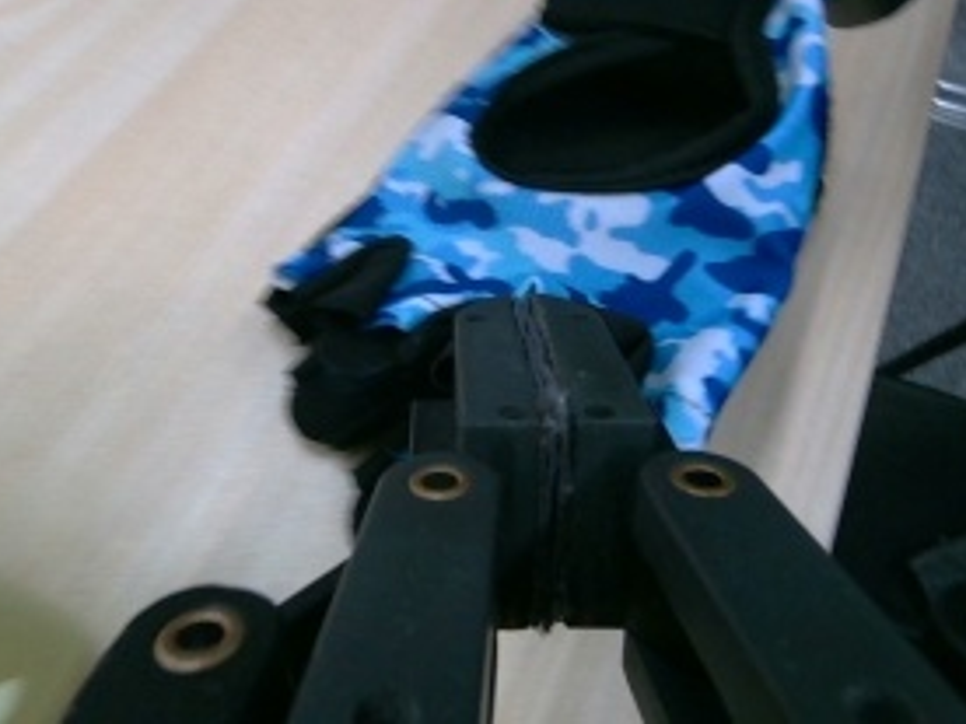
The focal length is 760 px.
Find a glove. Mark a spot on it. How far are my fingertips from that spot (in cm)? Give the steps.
Where the fingertips would meet: at (527, 354), depth ≈ 11.4 cm
Glove: at (600, 183), depth ≈ 13.8 cm
Ahead = object depth − fingertip depth = 13.8 − 11.4 = 2.4 cm
Right of the fingertips ≈ 1.5 cm
Down from the fingertips ≈ -2.9 cm
Total distance = √(ahead² + right² + down²) = √(2.4² + 1.5² + (-2.9)²) = 4.1 cm
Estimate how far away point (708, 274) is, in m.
0.128
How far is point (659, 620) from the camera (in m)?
0.072
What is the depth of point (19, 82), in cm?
20.5
